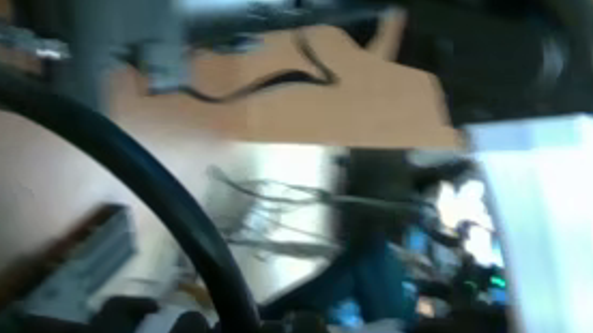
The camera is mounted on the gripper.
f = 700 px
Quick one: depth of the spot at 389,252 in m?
About 2.28 metres
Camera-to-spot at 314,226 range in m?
About 3.27 metres
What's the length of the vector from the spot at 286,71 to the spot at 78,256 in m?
About 0.45 metres
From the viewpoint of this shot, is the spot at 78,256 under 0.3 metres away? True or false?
False
